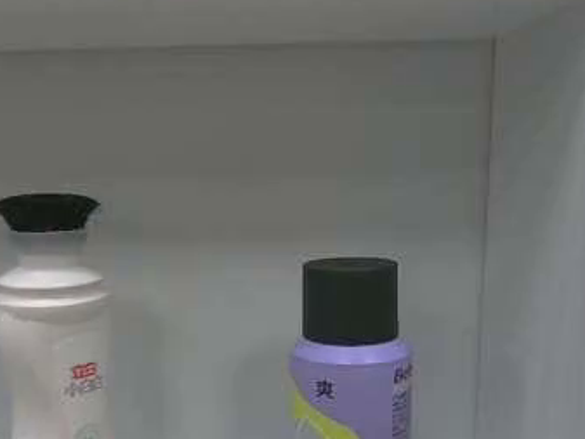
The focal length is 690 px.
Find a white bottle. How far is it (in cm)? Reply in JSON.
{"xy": [49, 302], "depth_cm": 23.5}
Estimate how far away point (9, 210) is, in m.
0.23
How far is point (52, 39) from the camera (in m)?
0.26
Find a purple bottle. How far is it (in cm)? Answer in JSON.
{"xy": [351, 360], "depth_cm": 23.9}
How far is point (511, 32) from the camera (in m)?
0.27
